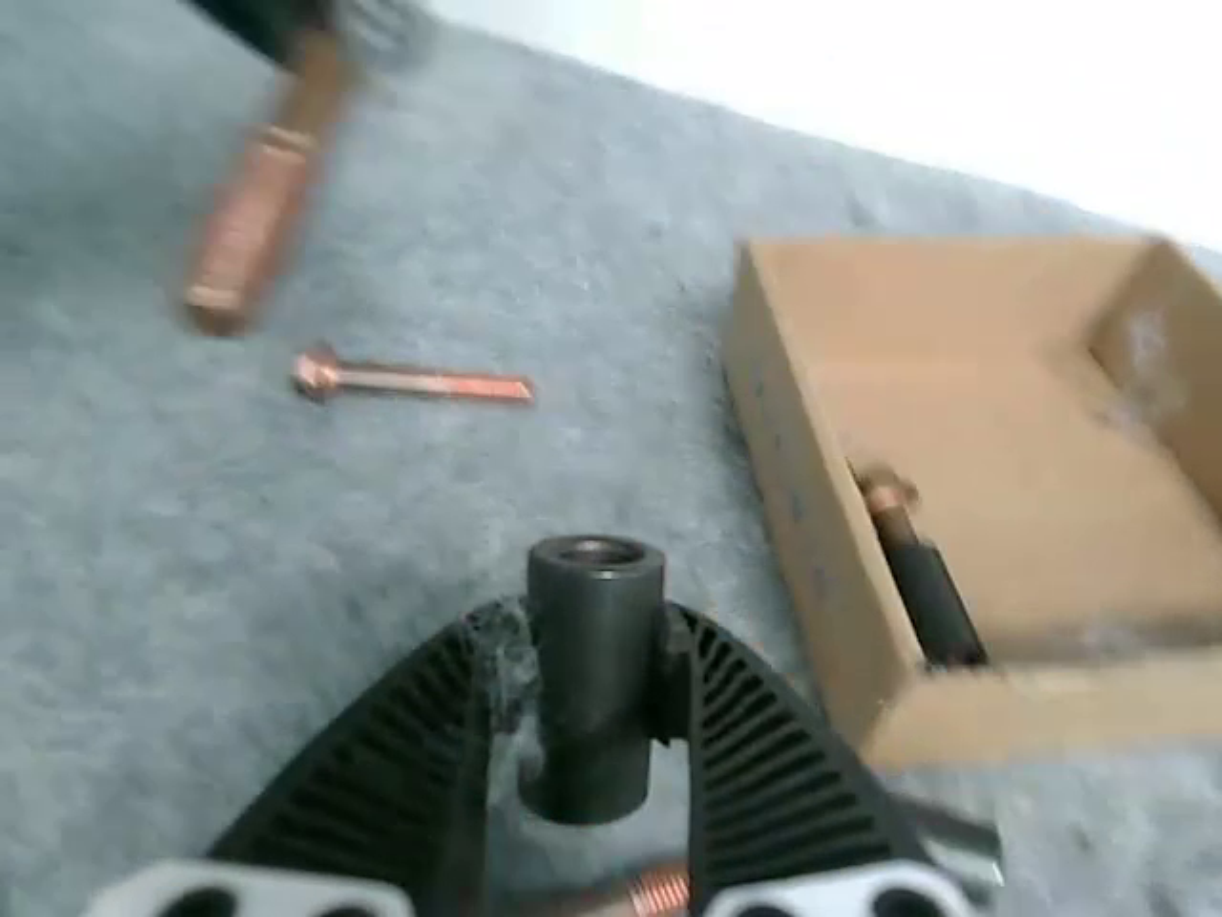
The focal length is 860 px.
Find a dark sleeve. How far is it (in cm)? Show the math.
Position in the image: (590, 583)
Opposite edges: (597, 822), (601, 536)
Size in the image = sqrt((601 - 597)^2 + (822 - 536)^2) = 286 px
True size ≈ 3.8 cm
Distance = focal length * true size / size in the image = 860 * 3.8 / 286 = 11.4 cm
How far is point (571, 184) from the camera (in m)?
0.390
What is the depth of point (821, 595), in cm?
21.7
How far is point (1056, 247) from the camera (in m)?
0.296
